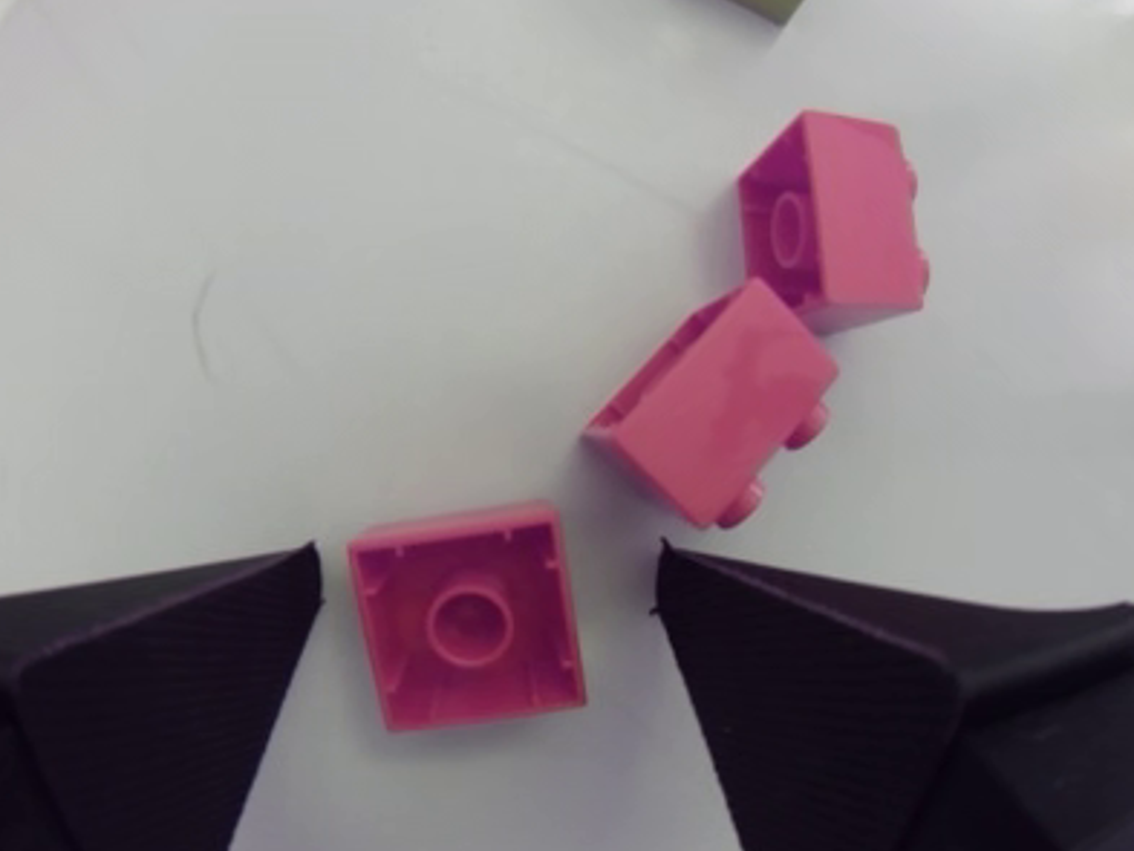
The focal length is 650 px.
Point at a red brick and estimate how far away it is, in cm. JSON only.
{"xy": [474, 630], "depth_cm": 9.7}
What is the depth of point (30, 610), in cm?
5.2
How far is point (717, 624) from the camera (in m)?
0.084
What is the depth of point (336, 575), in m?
0.116
